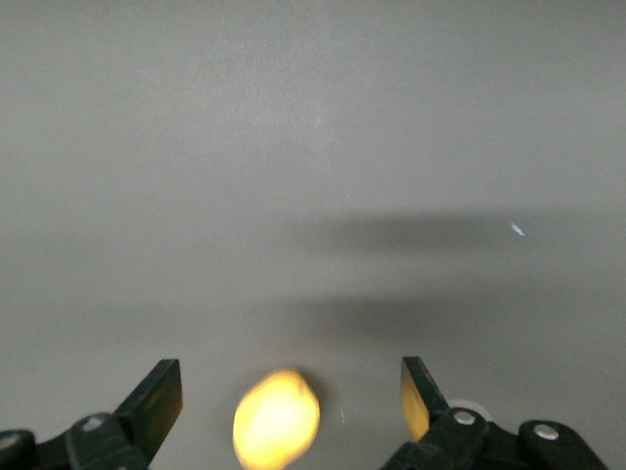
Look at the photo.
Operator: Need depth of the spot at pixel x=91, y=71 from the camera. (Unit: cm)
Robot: 30.3 centimetres.
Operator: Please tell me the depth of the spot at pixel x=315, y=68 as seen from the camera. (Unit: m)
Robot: 0.289 metres.
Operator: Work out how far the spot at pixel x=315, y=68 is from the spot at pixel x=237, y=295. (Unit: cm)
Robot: 19.8 centimetres.
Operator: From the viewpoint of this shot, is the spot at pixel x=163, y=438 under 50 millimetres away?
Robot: No.
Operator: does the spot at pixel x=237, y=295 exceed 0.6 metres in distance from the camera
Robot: No.
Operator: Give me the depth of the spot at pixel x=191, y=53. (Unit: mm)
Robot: 294 millimetres.
